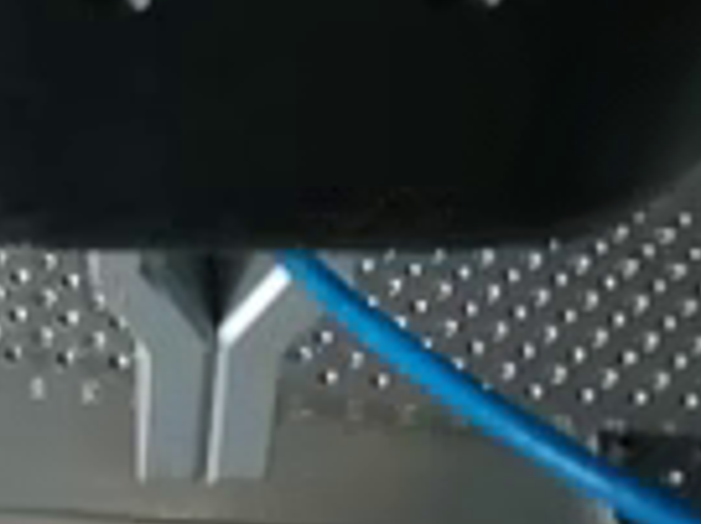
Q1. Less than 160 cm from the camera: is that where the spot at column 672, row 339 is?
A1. yes

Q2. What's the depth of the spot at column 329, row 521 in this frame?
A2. 56.4 cm

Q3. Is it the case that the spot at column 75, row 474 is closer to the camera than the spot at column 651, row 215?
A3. yes

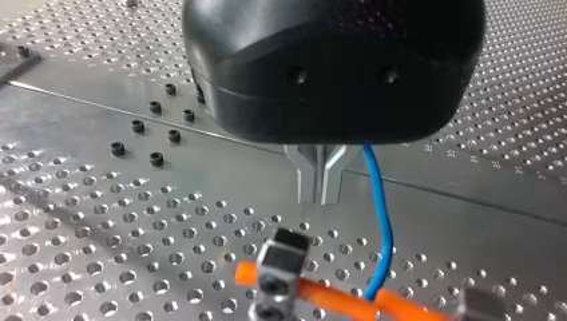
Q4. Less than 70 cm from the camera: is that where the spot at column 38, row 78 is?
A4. yes

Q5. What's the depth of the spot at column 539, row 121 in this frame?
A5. 42.4 cm

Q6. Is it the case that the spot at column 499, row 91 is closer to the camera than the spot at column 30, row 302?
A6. no

